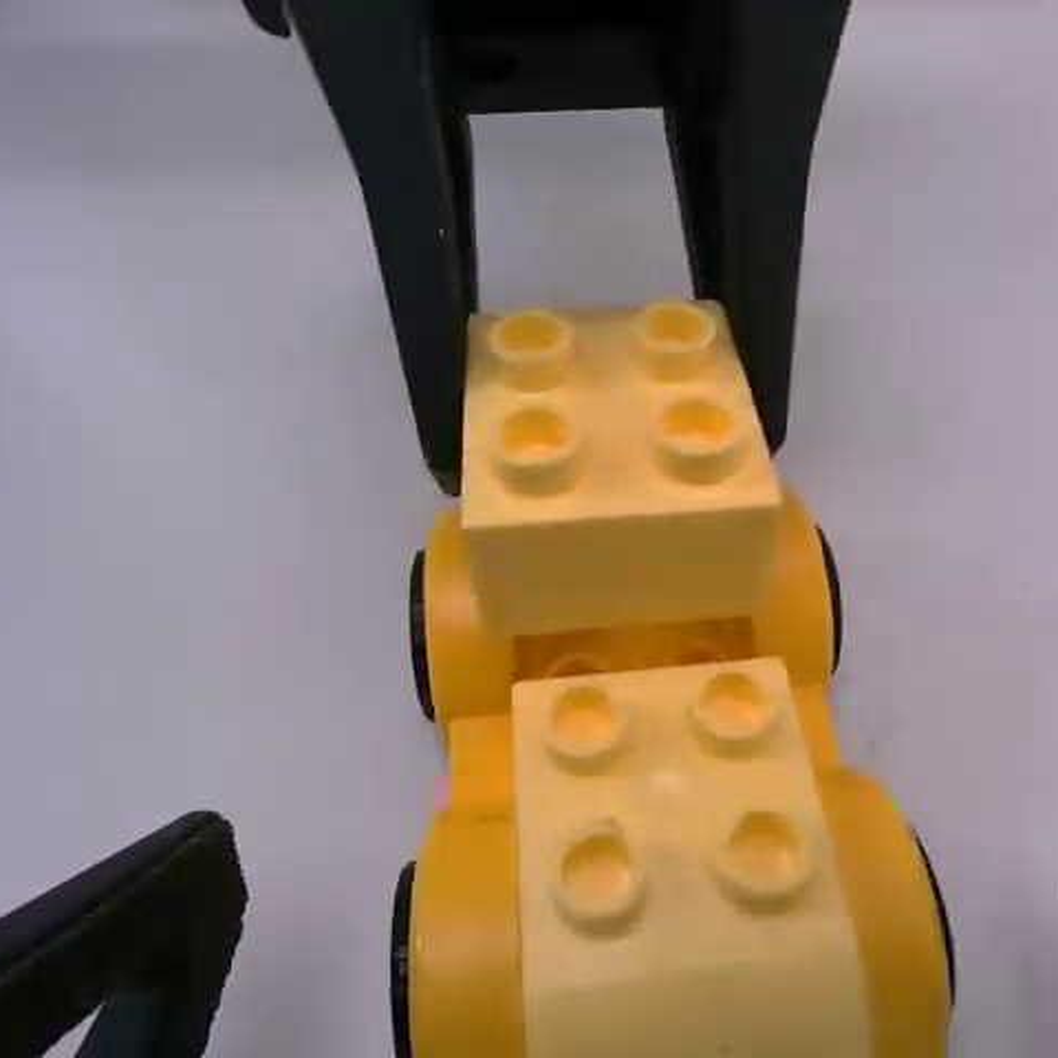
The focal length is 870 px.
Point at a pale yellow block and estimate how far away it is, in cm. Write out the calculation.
Pixel: (682, 904)
Edge pixels: (518, 870), (833, 857)
Size in the image = √((833 − 518)² + (870 − 857)²) = 315 px
Real size ≈ 3.1 cm
Depth = focal length × real size / size in the image = 870 × 3.1 / 315 = 8.6 cm
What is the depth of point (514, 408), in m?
0.096
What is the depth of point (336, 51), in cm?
9.1
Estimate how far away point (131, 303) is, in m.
0.210
